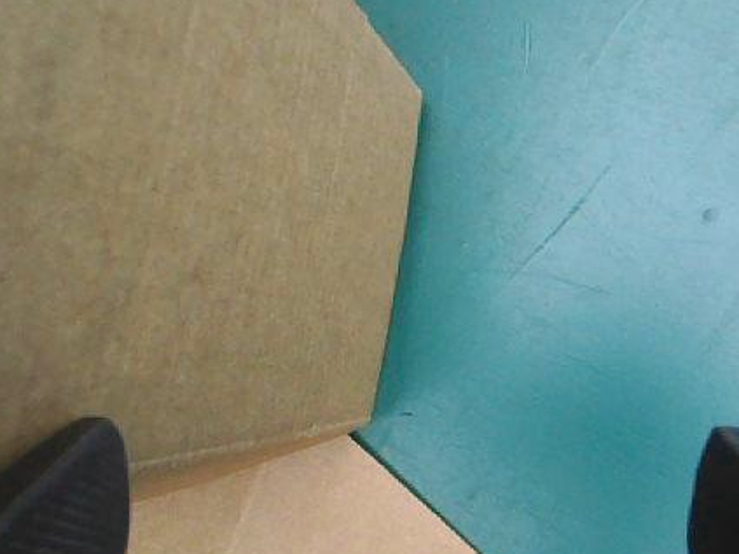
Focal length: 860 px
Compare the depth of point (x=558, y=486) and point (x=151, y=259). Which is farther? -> point (x=558, y=486)
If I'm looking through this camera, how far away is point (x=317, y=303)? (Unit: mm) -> 202mm
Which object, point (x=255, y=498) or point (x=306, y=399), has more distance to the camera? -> point (x=255, y=498)
